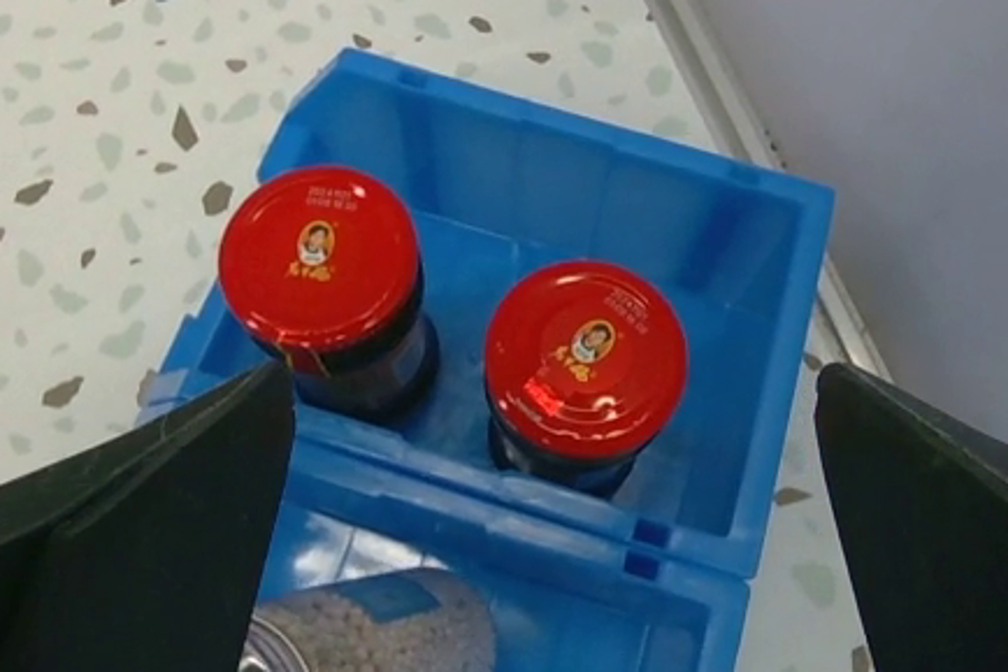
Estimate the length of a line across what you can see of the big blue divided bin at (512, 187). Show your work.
Actual size ~ 14.7 cm
Edges: (471, 492), (580, 119)
Size in the image = sqrt((580 - 471)**2 + (492 - 119)**2) = 389 px
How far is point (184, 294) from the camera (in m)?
0.439
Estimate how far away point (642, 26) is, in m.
0.513
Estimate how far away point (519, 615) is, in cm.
39.2
